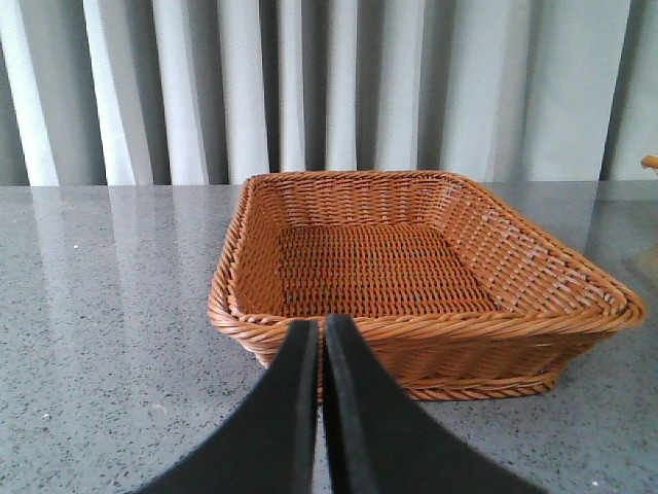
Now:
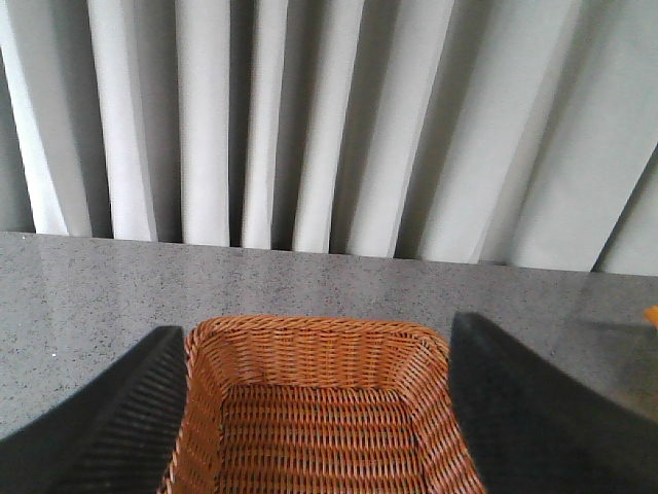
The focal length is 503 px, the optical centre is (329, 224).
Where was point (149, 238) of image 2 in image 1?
[202, 180]
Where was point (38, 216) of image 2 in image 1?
[110, 168]
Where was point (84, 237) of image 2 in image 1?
[147, 184]
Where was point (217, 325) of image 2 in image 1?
[267, 176]
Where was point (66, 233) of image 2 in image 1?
[132, 179]
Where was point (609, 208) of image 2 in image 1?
[599, 110]
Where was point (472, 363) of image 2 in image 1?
on the gripper
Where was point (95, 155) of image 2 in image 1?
[155, 113]
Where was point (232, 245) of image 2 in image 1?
hidden
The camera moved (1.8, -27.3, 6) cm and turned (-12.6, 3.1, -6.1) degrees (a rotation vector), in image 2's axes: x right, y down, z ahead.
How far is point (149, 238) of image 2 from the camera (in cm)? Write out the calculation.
In image 1: (202, 180)
Lens distortion: small
With the camera's turn undone = (202, 180) rotated by (12.6, -3.1, 6.1) degrees = (178, 47)
Parallax in y = 47 − 238 = -191 px
Pixels from centre = 47 − 224 = -177 px
Depth = (focal length × move down − pixels from centre × move ahead) ÷ parallax = (503 × (-27.3) − (-177) × 6) ÷ (-191) = (-13731.9 − (-1062)) ÷ (-191) = -12669.9 ÷ (-191) = 66.3 cm
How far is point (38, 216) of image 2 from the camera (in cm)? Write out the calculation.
In image 1: (110, 168)
Lens distortion: small
With the camera's turn undone = (110, 168) rotated by (12.6, -3.1, 6.1) degrees = (77, 21)
Parallax in y = 21 − 216 = -195 px
Pixels from centre = 21 − 224 = -203 px
Depth = (focal length × move down − pixels from centre × move ahead) ÷ parallax = (503 × (-27.3) − (-203) × 6) ÷ (-195) = (-13731.9 − (-1218)) ÷ (-195) = -12513.9 ÷ (-195) = 64.2 cm
